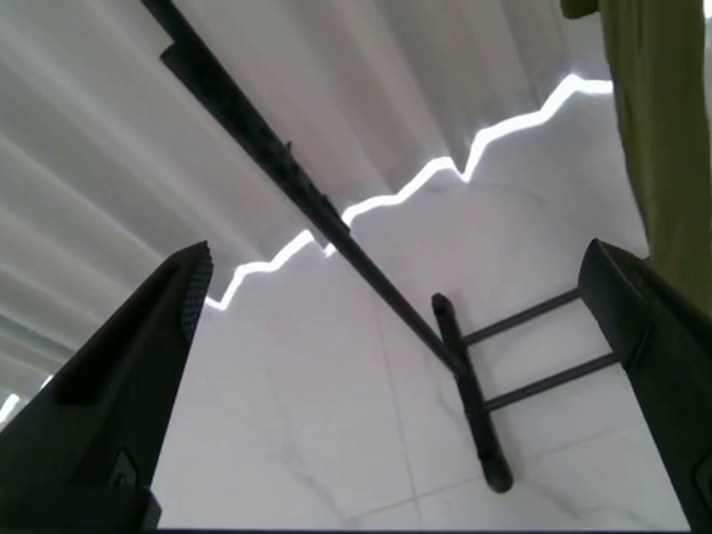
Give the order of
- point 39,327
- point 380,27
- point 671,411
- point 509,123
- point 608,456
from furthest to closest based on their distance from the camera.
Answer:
point 39,327, point 509,123, point 380,27, point 608,456, point 671,411

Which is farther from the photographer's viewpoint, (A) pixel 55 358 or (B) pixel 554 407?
(A) pixel 55 358

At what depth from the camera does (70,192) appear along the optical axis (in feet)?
3.815

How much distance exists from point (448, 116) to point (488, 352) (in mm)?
585

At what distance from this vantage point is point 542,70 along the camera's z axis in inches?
43.88

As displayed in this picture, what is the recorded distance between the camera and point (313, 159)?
47.70 inches

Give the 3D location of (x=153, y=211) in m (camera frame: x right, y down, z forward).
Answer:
(-0.527, -0.145, 1.245)

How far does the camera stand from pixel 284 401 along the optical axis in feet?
3.560

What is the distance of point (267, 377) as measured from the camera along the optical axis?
1.153 meters

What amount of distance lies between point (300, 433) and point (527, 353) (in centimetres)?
49.3

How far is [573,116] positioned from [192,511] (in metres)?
1.249

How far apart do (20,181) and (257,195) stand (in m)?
0.552

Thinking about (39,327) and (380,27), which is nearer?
(380,27)

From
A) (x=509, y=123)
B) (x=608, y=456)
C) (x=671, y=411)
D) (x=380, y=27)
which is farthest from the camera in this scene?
(x=509, y=123)

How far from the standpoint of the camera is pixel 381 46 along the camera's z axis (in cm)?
103.6

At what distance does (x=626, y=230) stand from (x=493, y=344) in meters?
0.332

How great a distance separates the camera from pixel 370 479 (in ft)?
2.890

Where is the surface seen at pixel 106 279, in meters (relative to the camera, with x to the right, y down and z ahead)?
(-0.713, 0.036, 1.361)

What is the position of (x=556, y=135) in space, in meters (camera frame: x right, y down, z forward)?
(0.472, -0.309, 1.124)

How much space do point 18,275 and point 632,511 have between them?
4.893 ft

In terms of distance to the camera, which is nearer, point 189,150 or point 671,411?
point 671,411

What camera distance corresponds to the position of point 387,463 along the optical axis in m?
0.882

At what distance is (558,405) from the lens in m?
0.791
